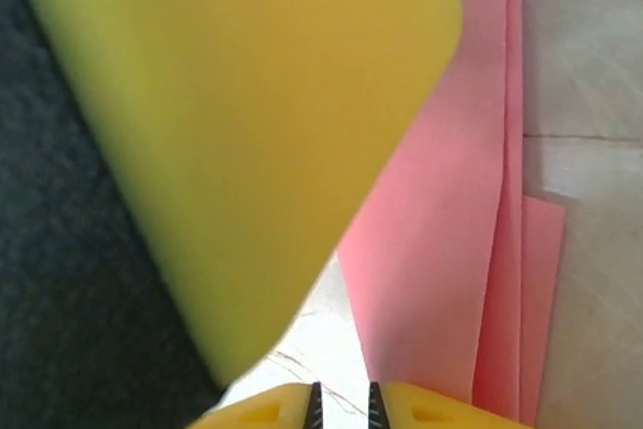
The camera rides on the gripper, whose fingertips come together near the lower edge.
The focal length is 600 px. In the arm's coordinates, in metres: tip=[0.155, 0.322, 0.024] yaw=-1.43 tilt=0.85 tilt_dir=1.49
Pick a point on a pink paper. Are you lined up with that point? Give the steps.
Pink paper: at (414, 249)
Going straight down, the gripper lands at: (401, 378)
Error right in the image ≈ 0.001 m
Error up in the image ≈ 0.024 m
Image right, in the arm's axes = (cos(yaw), sin(yaw)) = (cos(-1.43), sin(-1.43)) = (0.140, -0.990)
Image up, in the arm's axes = (-sin(yaw), cos(yaw)) = (0.990, 0.140)
Move = error right × image right + error up × image up = 0.001 × (0.140, -0.990) + 0.024 × (0.990, 0.140) = (0.024, 0.002) m
Target = tip + move = (0.155, 0.322) + (0.024, 0.002) = (0.179, 0.324) m
Distance to move = √(0.024² + 0.002²) = 0.024 m
Lined up (within 0.02 m)? 0.024 ≥ 0.02, so no
